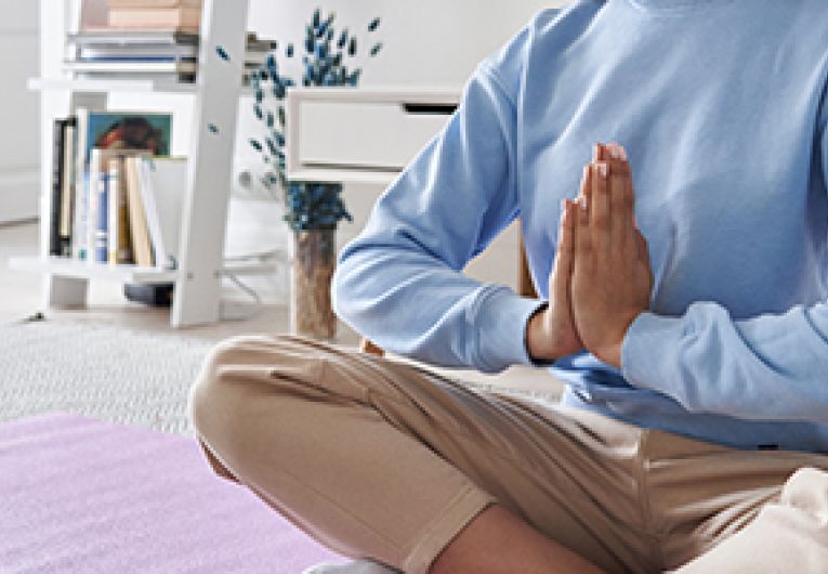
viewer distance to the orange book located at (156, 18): 3.7 metres
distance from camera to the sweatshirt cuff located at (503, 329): 2.1 metres
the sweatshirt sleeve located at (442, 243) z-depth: 2.2 metres
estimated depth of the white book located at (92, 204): 3.8 metres
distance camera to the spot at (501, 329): 2.1 metres
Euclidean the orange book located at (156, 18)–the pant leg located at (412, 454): 1.9 metres
